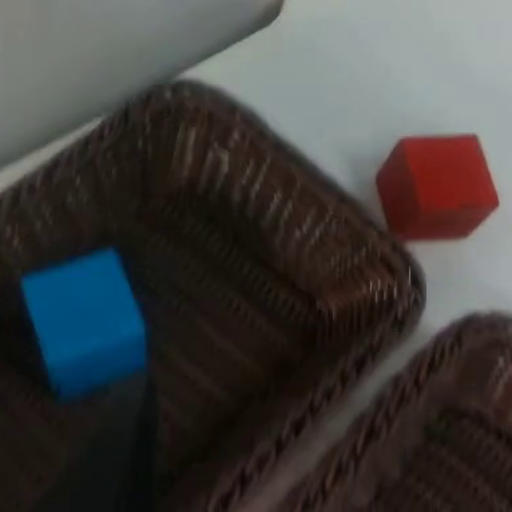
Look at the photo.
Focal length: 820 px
Does hugging the left side of the frame give less or more clearance from the red cube seen at [436, 187] than hugging the right side?
A) more B) less
A

Rotate the picture 270 degrees clockwise. Does the red cube seen at [436, 187] end up above or below the blue cube seen at [79, 301]?
A) below B) above
B

If you rotated this photo by 180 degrees, would the red cube seen at [436, 187] be the lower of the two, compared with the blue cube seen at [79, 301]?
A) no B) yes
B

